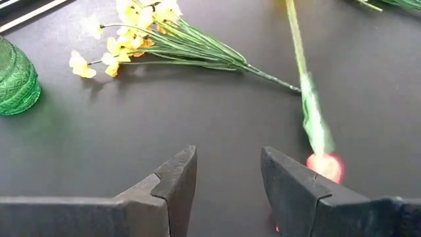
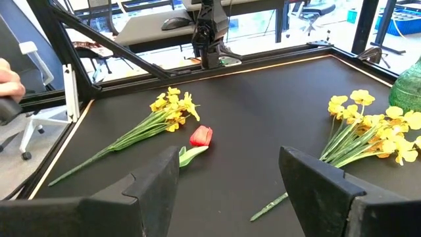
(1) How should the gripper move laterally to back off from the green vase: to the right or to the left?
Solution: left
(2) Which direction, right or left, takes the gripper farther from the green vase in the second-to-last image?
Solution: right
